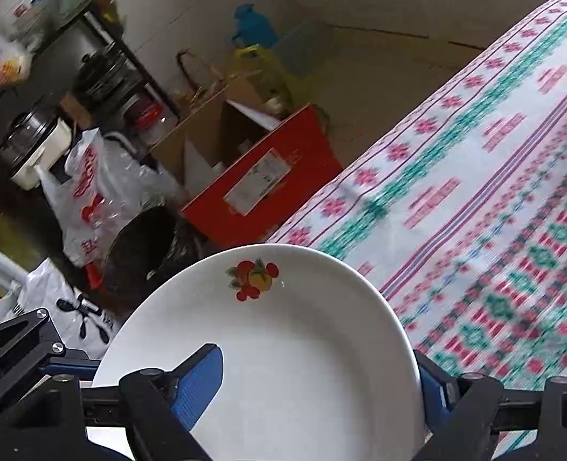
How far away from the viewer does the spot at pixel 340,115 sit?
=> ~127.7 centimeters
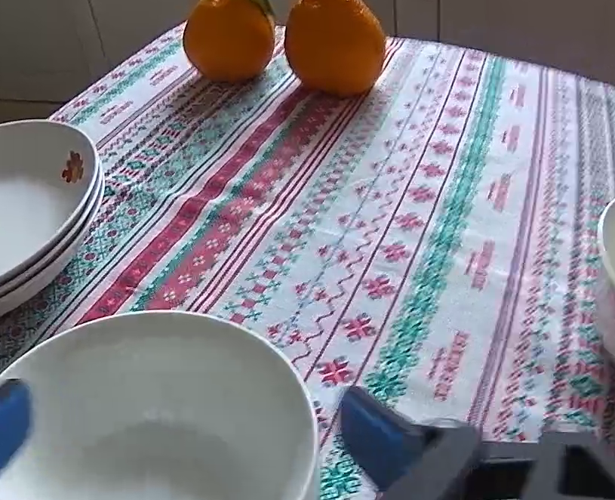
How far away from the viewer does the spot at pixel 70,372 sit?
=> ~17.5 centimeters
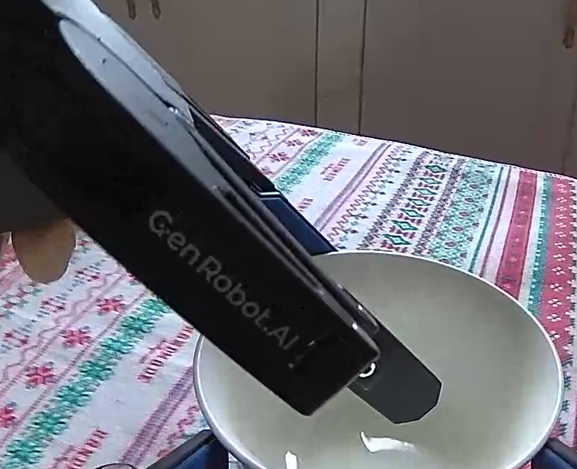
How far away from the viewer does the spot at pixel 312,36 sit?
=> ~99.2 centimeters
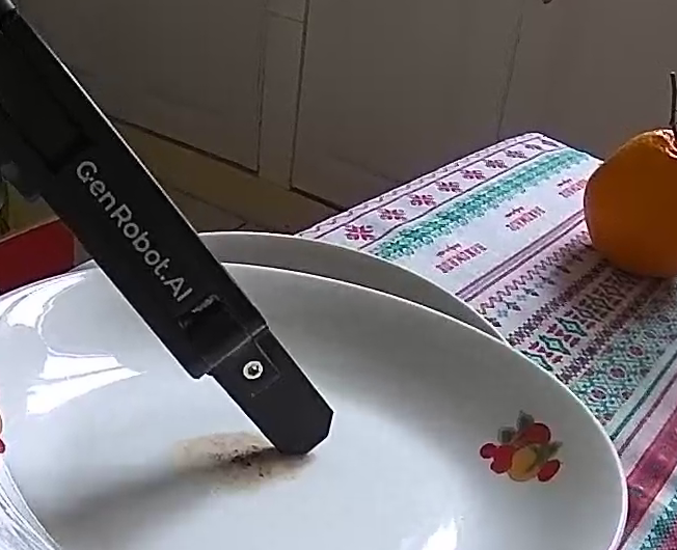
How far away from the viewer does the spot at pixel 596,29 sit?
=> ~99.5 centimeters
